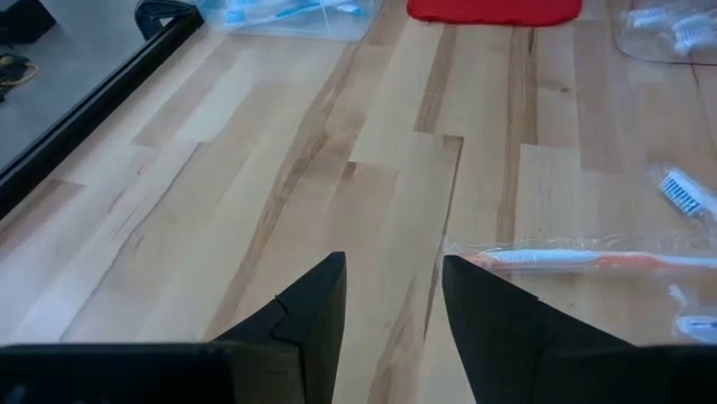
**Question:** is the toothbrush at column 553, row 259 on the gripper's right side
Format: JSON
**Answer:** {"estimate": true}

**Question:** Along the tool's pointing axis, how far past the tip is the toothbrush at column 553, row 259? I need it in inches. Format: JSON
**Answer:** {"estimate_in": 4.0}

